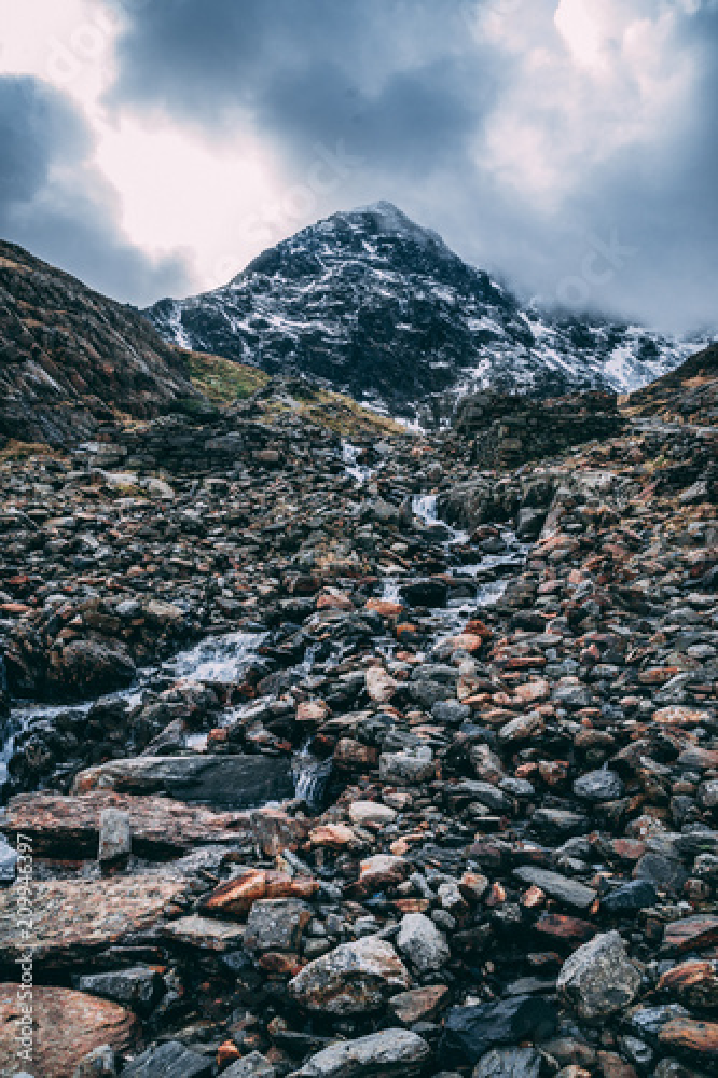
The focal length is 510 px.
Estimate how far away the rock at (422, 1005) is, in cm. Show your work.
Endpoints: (389, 1010), (449, 992)
Real span: about 34.9 cm
Span in the image = sqrt((449 - 389)^2 + (1010 - 992)^2) = 63 px
Distance = focal length * real span / span in the image = 510 * 34.9 / 63 = 282.5 cm
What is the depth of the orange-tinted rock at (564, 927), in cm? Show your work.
Endpoints: (533, 924), (594, 933)
Real span: about 39.0 cm
Span in the image = sqrt((594 - 533)^2 + (933 - 924)^2) = 62 px
Distance = focal length * real span / span in the image = 510 * 39.0 / 62 = 320.8 cm
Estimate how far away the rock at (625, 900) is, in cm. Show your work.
Endpoints: (601, 908), (653, 885)
Real span: about 37.5 cm
Span in the image = sqrt((653 - 601)^2 + (908 - 885)^2) = 57 px
Distance = focal length * real span / span in the image = 510 * 37.5 / 57 = 335.5 cm
